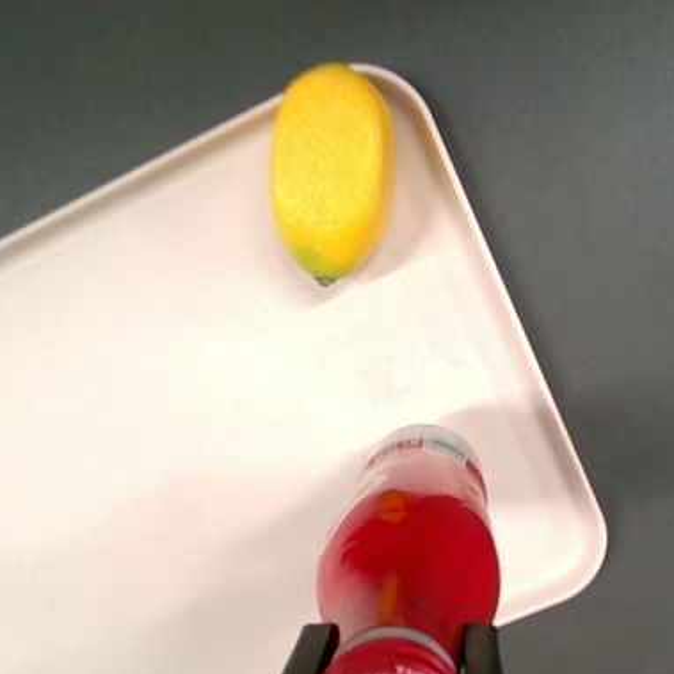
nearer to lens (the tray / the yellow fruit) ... the yellow fruit
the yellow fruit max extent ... 8.5 cm
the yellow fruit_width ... 5.0 cm
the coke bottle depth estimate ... 15.9 cm
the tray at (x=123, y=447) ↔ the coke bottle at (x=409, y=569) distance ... 23.1 cm
